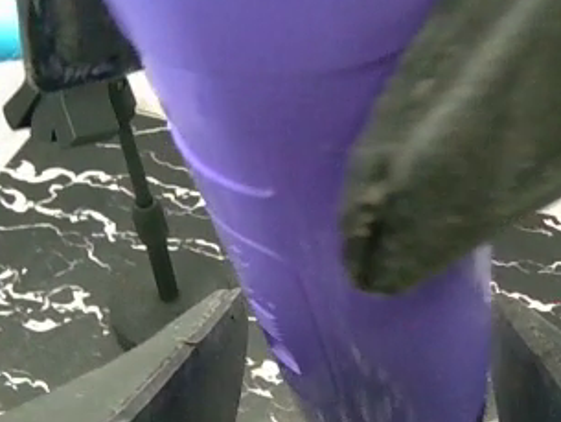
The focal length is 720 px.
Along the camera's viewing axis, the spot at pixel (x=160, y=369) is 10.2 centimeters out.
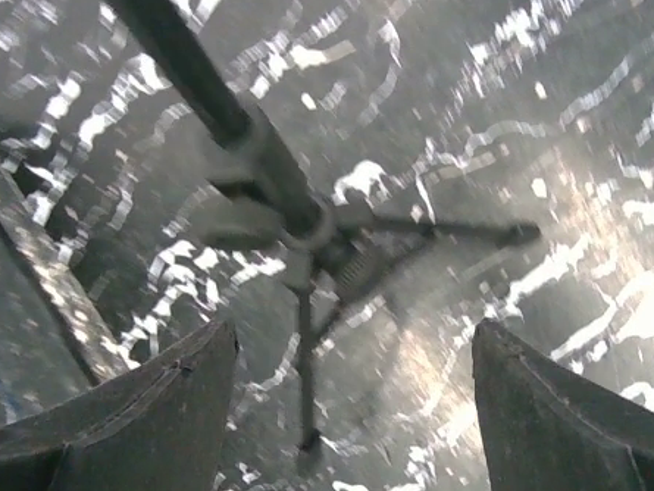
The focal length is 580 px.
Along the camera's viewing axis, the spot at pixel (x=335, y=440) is 31.8 centimeters out.
